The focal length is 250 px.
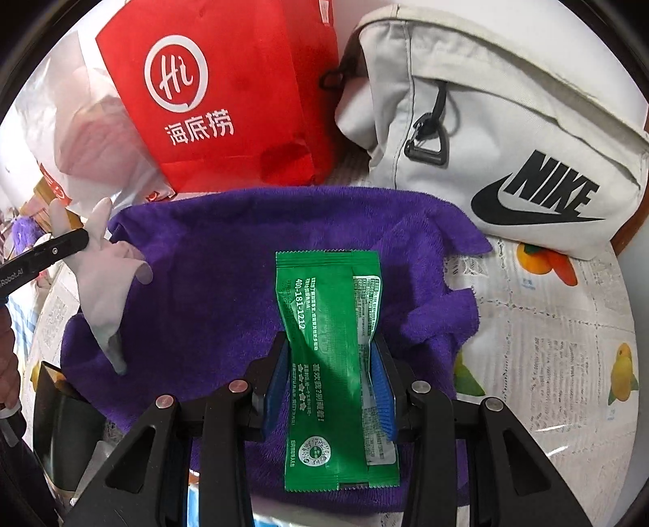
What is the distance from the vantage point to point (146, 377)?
0.150 metres

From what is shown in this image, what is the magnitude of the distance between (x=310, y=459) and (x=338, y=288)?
80 mm

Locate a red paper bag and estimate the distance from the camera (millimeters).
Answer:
(227, 97), 155 millimeters

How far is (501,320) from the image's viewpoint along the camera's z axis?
0.155 meters

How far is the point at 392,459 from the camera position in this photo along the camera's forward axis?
0.087 metres

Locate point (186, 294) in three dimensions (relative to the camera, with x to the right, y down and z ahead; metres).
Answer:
(-0.124, 0.016, 0.189)

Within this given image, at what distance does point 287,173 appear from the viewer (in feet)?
0.718

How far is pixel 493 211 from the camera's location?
160 millimetres

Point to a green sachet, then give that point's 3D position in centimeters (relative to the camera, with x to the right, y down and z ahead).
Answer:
(337,365), at (0.3, 3.8, 10.2)

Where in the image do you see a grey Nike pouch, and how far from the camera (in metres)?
(507,142), 0.119 metres

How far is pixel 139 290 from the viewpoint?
19.7cm

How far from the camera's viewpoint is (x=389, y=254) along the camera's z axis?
0.163 m

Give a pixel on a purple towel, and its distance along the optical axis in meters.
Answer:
[227,260], 0.204 meters

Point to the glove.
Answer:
(106, 276)

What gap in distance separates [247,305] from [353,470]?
13.4 cm

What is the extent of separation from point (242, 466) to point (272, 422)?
0.022 meters

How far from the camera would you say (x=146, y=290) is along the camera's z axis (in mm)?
197

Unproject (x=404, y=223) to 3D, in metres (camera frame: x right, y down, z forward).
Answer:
(0.051, -0.036, 0.164)

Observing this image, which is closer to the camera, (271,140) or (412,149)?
(412,149)

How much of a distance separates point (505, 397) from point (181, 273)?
28.2 cm

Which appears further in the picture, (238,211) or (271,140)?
(238,211)

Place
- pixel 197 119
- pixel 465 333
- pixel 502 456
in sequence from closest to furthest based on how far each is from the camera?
pixel 502 456 → pixel 465 333 → pixel 197 119
